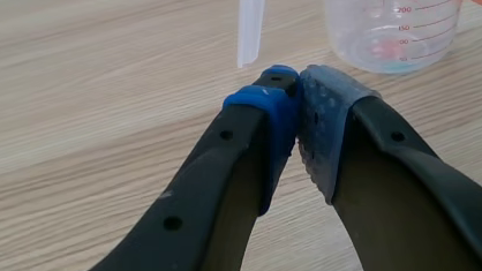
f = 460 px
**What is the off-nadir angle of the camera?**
51°

